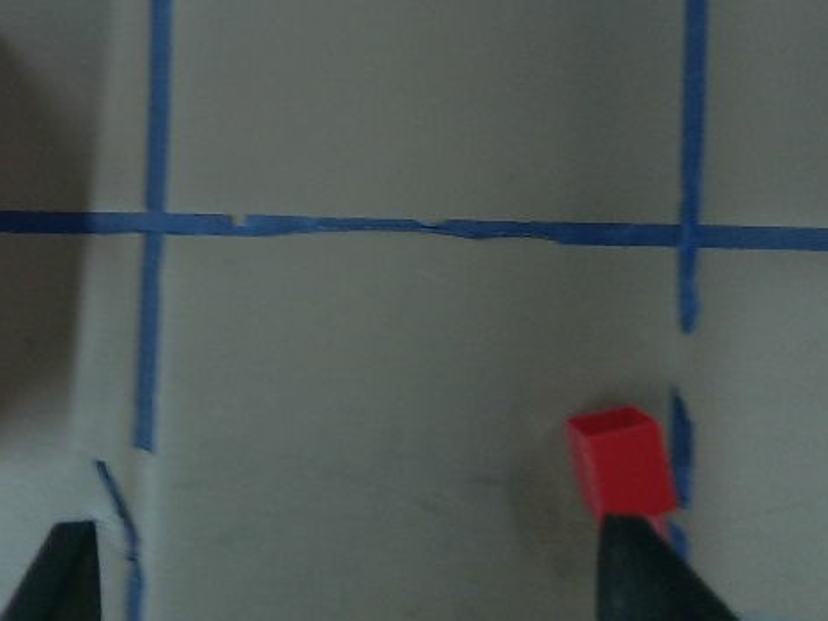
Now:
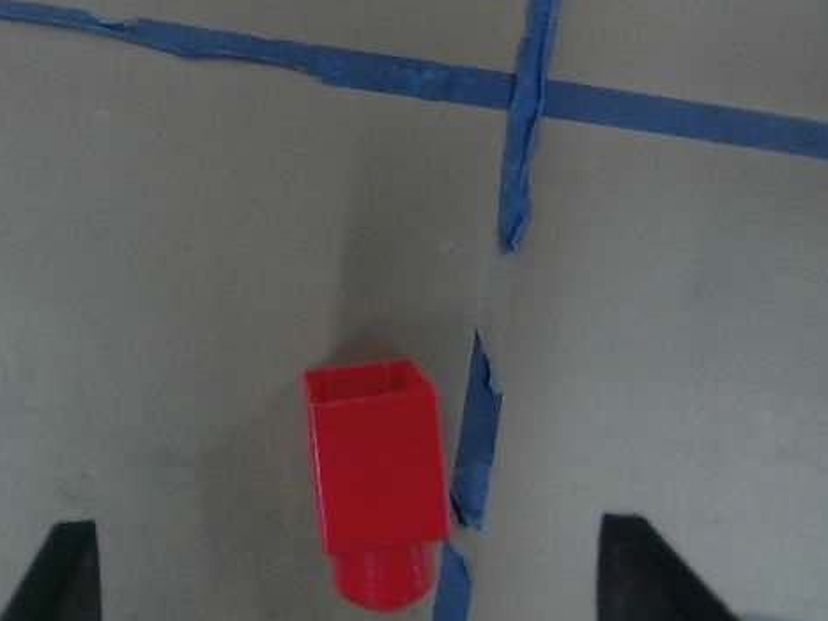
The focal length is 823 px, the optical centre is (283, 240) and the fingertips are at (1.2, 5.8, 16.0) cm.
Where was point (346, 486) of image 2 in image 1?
[610, 485]
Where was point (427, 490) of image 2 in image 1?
[659, 484]
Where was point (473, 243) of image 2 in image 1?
[664, 330]
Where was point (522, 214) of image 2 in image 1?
[694, 309]
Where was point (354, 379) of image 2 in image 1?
[601, 420]
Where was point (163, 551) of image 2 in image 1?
[489, 537]
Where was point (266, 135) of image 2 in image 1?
[528, 279]
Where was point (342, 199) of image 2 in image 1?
[579, 312]
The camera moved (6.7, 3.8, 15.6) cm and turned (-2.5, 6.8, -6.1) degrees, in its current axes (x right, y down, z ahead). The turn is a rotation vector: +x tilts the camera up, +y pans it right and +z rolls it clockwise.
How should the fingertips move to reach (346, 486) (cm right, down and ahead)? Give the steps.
Same point in image 1: (610, 485)
Lens distortion: small
Without the rotation = (610, 485) rotated by (2.5, -6.8, 6.1) degrees = (474, 465)
Shift in x = 474 − 346 = 128 px
Pixels from centre = 474 − 283 = 191 px
Depth = (focal length × move right − pixels from centre × move ahead) / shift = (823 × 6.7 − 191 × 15.6) / 128 = (5514.1 − 2979.6) / 128 = 2534.5 / 128 = 19.8 cm
Right of the camera = (x − centre x) × depth / focal length = (346 − 283) × 19.8 / 823 = 1.5 cm
Down from the camera = (y − centre y) × depth / focal length = (486 − 240) × 19.8 / 823 = 5.9 cm
From the fingertips = (right, down, depth) − fingertips = (1.5, 5.9, 19.8) − (1.2, 5.8, 16.0) = (0.3, 0.1, 3.8) cm
Between the fingers? no
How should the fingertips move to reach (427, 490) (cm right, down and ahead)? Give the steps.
Same point in image 1: (659, 484)
Lens distortion: small
Without the rotation = (659, 484) rotated by (2.5, -6.8, 6.1) degrees = (519, 467)
Shift in x = 519 − 427 = 92 px
Pixels from centre = 519 − 283 = 236 px
Depth = (focal length × move right − pixels from centre × move ahead) / shift = (823 × 6.7 − 236 × 15.6) / 92 = (5514.1 − 3681.6) / 92 = 1832.5 / 92 = 19.9 cm
Right of the camera = (x − centre x) × depth / focal length = (427 − 283) × 19.9 / 823 = 3.5 cm
Down from the camera = (y − centre y) × depth / focal length = (490 − 240) × 19.9 / 823 = 6.0 cm
From the fingertips = (right, down, depth) − fingertips = (3.5, 6.0, 19.9) − (1.2, 5.8, 16.0) = (2.3, 0.2, 3.9) cm
Between the fingers? no
